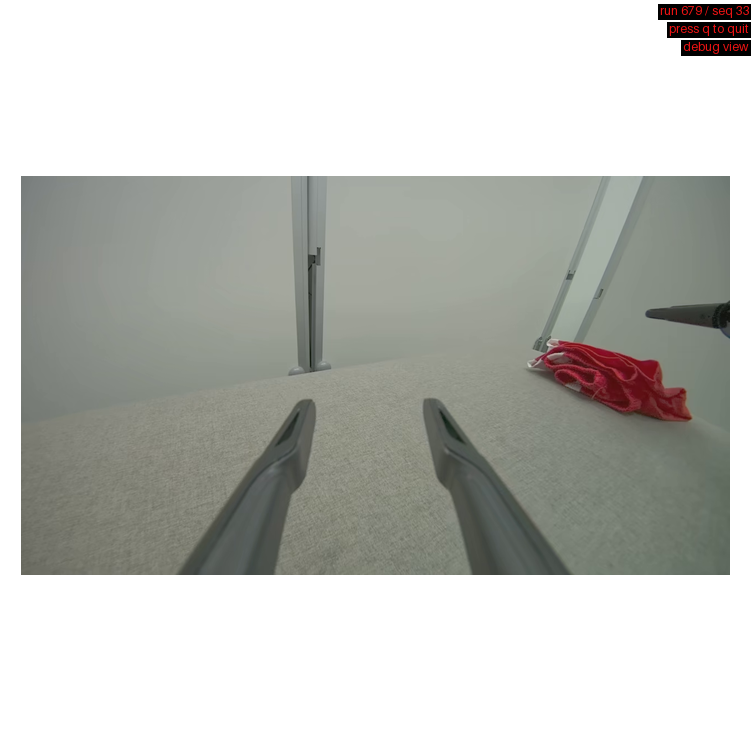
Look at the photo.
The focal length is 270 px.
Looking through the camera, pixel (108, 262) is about 0.395 m away.
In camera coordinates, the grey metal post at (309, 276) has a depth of 0.599 m.
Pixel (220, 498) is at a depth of 0.174 m.
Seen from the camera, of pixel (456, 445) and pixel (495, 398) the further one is pixel (495, 398).
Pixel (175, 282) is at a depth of 0.453 m.
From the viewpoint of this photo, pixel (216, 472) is 0.193 m away.
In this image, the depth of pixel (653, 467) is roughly 0.244 m.
